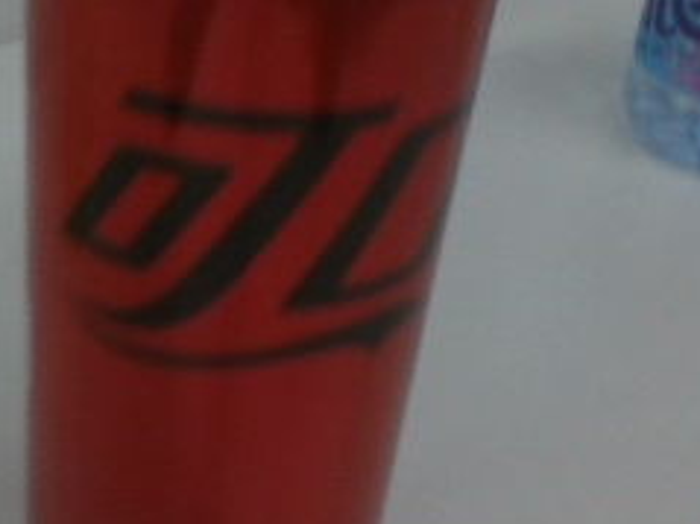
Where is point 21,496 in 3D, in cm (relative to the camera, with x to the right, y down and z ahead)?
(-6.8, 4.9, 27.1)

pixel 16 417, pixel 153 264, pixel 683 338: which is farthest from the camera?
pixel 683 338

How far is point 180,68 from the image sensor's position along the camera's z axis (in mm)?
140

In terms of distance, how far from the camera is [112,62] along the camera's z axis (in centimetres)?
14.2

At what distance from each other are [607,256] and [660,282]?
0.016 metres

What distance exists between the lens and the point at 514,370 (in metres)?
0.323

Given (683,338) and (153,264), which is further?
(683,338)

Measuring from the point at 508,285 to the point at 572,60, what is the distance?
13.3cm

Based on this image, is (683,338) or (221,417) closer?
(221,417)

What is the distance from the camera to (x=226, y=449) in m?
0.169

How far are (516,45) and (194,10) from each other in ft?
1.115

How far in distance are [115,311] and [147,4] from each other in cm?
4.0

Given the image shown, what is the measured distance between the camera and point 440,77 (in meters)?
0.173

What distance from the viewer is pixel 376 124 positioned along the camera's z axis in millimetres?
157

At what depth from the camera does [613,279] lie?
14.10 inches

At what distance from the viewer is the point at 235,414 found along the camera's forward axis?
16.6 cm

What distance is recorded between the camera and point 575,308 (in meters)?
0.346

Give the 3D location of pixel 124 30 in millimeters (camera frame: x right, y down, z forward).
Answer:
(-24, -25, 140)

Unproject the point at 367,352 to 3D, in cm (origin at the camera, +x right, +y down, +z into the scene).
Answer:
(0.2, 1.2, 18.3)

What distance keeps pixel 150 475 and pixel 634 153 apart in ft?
0.883

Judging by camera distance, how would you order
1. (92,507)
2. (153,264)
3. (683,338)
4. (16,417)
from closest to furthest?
1. (153,264)
2. (92,507)
3. (16,417)
4. (683,338)

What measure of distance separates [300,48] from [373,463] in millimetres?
84

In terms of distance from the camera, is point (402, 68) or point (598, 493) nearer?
point (402, 68)
